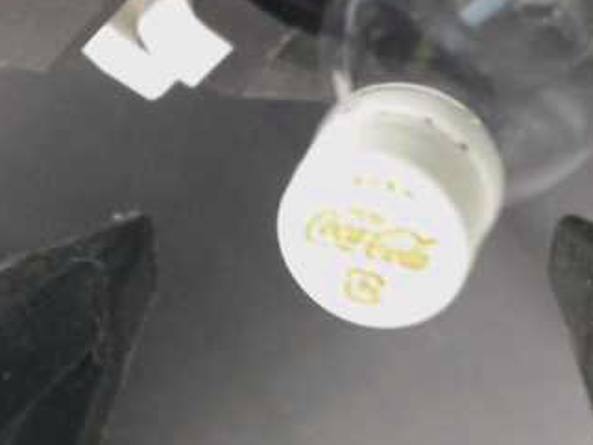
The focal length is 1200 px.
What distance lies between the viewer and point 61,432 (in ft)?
0.42

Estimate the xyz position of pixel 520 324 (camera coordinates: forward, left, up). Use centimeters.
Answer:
(41.5, -7.8, -3.5)

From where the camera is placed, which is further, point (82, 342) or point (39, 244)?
point (39, 244)

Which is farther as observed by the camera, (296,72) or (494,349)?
(494,349)

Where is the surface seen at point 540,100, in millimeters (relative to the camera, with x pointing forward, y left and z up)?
(227, -46, 23)

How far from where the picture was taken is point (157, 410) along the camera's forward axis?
48.9cm

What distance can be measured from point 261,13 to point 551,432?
22.2 centimetres

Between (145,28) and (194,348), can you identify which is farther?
(194,348)

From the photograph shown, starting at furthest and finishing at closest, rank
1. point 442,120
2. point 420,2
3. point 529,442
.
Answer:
point 529,442 > point 420,2 > point 442,120

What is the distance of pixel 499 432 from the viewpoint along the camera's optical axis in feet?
1.44

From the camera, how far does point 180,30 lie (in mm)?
279

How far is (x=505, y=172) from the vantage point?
0.22 meters

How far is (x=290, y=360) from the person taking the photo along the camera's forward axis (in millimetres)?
455

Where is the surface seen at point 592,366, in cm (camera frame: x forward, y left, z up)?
(14.0, -3.5, -1.7)

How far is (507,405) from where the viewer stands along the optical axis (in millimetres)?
432

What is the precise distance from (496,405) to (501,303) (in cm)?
4.3

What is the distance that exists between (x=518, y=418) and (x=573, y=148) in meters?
0.22

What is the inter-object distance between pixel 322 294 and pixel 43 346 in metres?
0.08

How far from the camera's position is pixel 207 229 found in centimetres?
44.1

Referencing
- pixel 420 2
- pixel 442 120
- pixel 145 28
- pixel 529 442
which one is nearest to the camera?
pixel 442 120

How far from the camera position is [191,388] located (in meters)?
0.48

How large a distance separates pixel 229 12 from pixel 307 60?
0.02 metres

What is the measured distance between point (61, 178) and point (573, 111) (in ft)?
0.86
